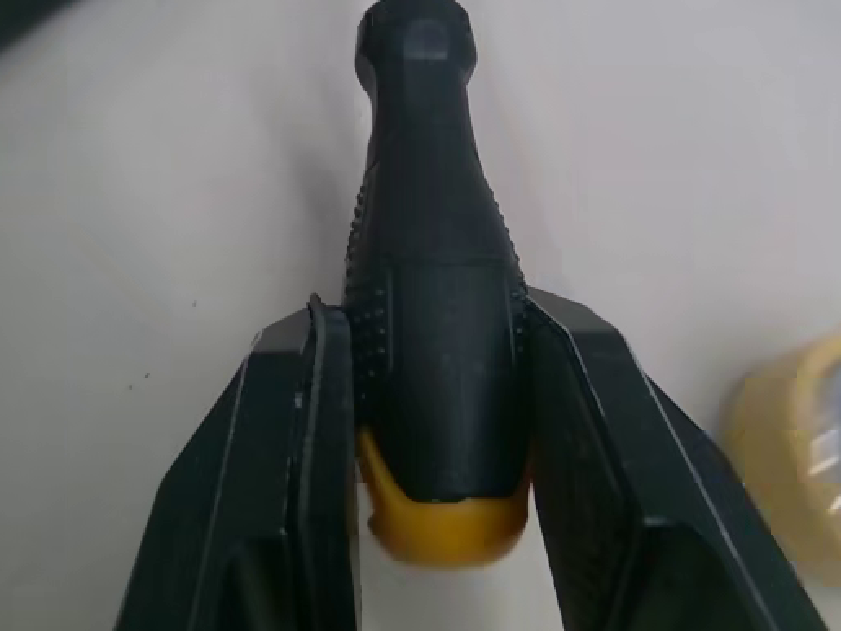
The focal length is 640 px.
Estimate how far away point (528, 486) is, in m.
0.077
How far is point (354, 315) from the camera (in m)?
0.082
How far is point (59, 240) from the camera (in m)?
0.114
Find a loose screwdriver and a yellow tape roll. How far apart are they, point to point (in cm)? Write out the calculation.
Loose screwdriver: at (431, 181), depth: about 8.7 cm
Yellow tape roll: at (822, 462), depth: about 10.9 cm
Offset across the image: about 8.4 cm
Depth offset = 10.9 - 8.7 = 2.2 cm
Total distance = sqrt(offset across the image^2 + depth offset^2) = sqrt(8.4^2 + 2.2^2) = 8.7 cm
